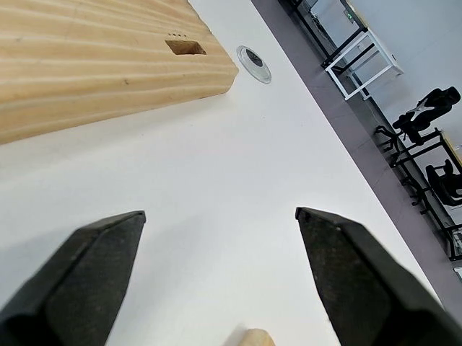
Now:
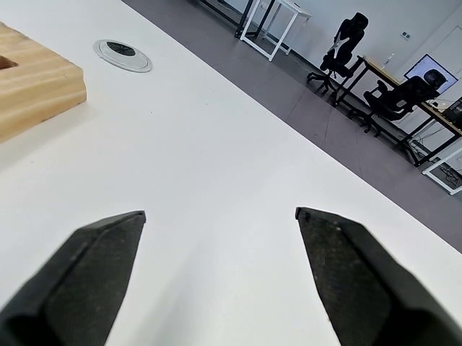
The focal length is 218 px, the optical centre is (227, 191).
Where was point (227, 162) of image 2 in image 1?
[306, 180]
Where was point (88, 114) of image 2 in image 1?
[226, 104]
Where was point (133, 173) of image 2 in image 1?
[244, 160]
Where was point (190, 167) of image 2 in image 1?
[280, 172]
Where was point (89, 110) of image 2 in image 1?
[227, 101]
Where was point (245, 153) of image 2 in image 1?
[321, 179]
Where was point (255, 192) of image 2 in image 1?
hidden
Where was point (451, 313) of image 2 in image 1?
out of view
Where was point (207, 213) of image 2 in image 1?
[285, 212]
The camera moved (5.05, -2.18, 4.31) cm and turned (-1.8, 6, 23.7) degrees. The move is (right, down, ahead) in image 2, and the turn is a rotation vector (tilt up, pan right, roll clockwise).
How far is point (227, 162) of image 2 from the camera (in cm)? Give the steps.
Same point in image 1: (306, 180)
Lens distortion: small
With the camera's turn undone = (306, 180) rotated by (1.8, -6, -23.7) degrees = (270, 148)
Disparity in x = 270 - 227 = 43 px
Pixels from centre = 270 - 227 = 43 px
Depth = (focal length * move right - pixels from centre * move ahead) / disparity = (218 * 5.05 - 43 * 4.31) / 43 = (1100.9 - 185.33) / 43 = 915.57 / 43 = 21.3 cm
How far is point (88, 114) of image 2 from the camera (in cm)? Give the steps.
Same point in image 1: (226, 104)
Lens distortion: small
With the camera's turn undone = (226, 104) rotated by (1.8, -6, -23.7) degrees = (166, 108)
Disparity in x = 166 - 88 = 78 px
Pixels from centre = 166 - 227 = -61 px
Depth = (focal length * move right - pixels from centre * move ahead) / disparity = (218 * 5.05 - (-61) * 4.31) / 78 = (1100.9 - (-262.91)) / 78 = 1363.81 / 78 = 17.5 cm
